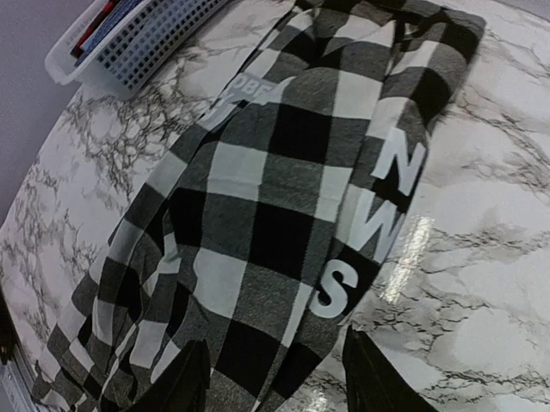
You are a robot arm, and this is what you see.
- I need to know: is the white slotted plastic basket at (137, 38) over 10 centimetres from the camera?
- yes
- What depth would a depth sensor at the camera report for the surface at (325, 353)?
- 18.0 centimetres
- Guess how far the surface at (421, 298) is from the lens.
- 17.5 centimetres
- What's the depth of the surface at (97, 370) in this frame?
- 21.3 centimetres
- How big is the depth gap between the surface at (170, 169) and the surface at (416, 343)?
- 8.7 centimetres
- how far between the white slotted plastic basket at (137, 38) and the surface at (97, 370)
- 37.2 centimetres
